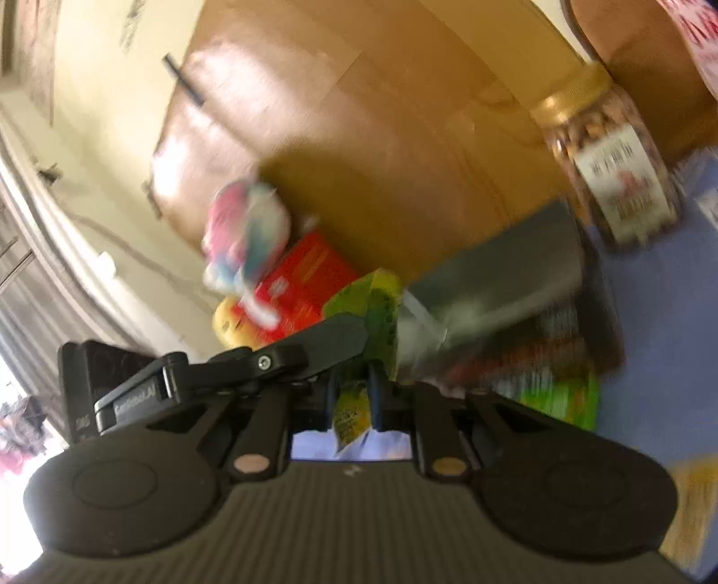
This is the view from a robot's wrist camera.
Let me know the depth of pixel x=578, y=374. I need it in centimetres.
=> roughly 18.0 cm
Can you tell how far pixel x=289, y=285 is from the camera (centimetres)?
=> roughly 43.8 cm
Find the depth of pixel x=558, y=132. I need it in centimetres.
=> roughly 21.3 cm
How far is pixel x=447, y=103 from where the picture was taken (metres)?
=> roughly 0.310 m
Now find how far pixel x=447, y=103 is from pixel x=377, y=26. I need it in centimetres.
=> roughly 11.4 cm
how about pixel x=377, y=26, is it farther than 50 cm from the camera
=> nope
